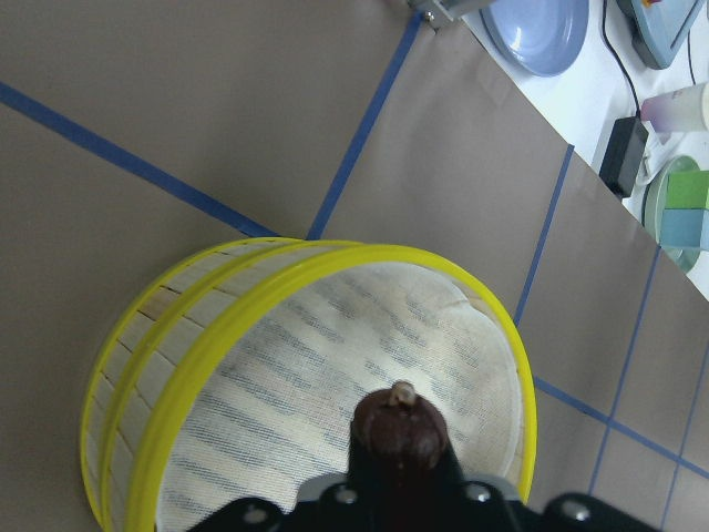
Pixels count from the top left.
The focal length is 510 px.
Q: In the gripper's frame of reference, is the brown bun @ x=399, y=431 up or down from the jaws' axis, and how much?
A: Up: 17 mm.
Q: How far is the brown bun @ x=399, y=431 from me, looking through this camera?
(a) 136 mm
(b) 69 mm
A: a
